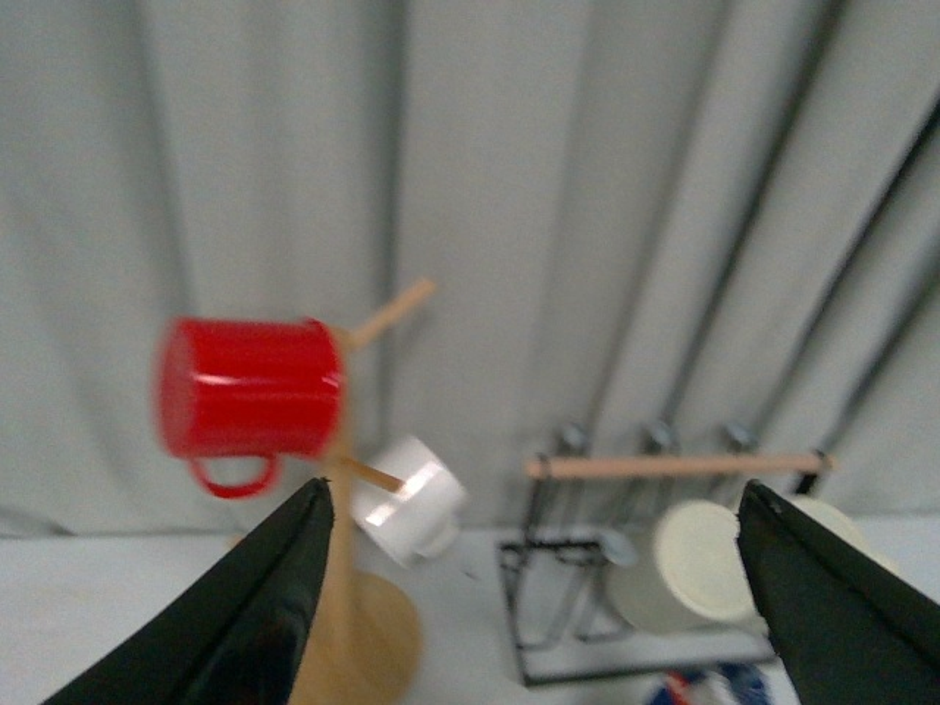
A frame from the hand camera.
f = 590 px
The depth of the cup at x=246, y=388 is 25.6 centimetres.
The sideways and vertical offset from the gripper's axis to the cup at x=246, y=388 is 10.7 centimetres left and 6.9 centimetres down.
